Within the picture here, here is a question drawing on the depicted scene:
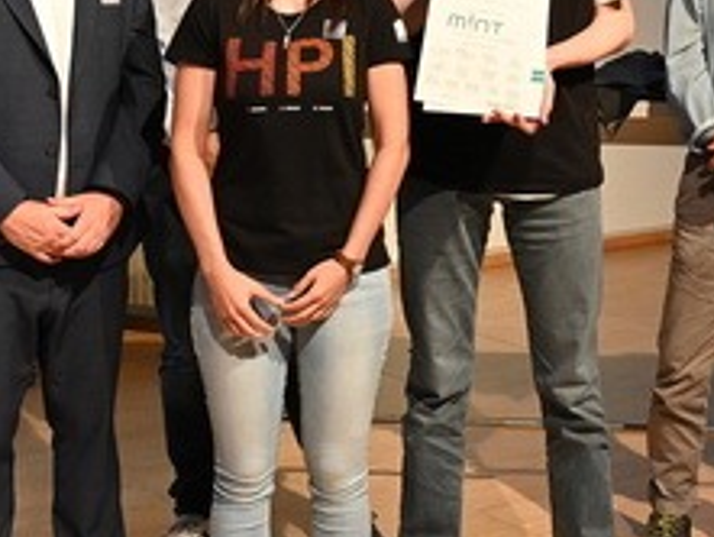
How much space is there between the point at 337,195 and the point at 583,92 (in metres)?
0.50

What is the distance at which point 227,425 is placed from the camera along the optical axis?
9.35 ft

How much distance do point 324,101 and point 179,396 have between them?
3.52 ft

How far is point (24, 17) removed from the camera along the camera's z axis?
2.93m

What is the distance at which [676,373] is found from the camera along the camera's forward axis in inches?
138

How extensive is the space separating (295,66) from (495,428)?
2120 mm

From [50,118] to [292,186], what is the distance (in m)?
0.47

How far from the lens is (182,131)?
9.16 ft

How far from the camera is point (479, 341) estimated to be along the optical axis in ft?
18.5

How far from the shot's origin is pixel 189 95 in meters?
2.78

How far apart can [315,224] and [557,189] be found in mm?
439

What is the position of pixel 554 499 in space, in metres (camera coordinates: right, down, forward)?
(0.35, 0.41, 3.16)

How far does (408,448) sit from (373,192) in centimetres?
55

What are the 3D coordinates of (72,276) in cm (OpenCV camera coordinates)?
(-47, 1, 306)

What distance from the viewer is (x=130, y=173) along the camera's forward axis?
304cm

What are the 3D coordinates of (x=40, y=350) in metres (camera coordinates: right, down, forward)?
(-0.54, 0.14, 3.15)

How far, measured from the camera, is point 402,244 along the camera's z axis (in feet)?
9.89

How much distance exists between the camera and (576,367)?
3041 mm
